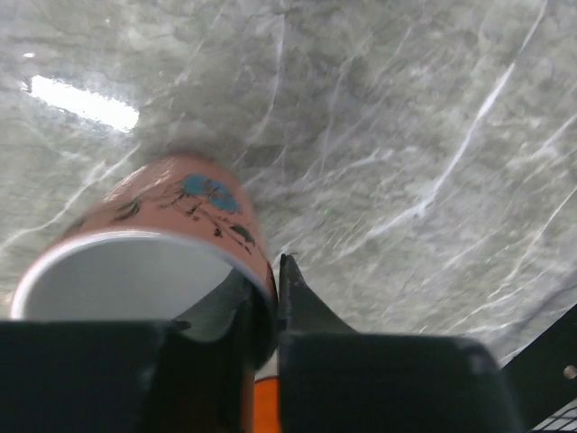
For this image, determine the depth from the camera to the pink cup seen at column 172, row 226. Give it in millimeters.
It's roughly 104 mm from the lens.
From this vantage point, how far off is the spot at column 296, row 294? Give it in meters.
0.097 m or so.
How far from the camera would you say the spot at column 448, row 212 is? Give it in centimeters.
Estimated at 24.4 cm.
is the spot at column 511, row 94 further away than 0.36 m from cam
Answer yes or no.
no
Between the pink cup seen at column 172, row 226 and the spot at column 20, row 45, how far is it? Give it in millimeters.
~121 mm
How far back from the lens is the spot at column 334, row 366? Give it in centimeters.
Roughly 3.2 cm.
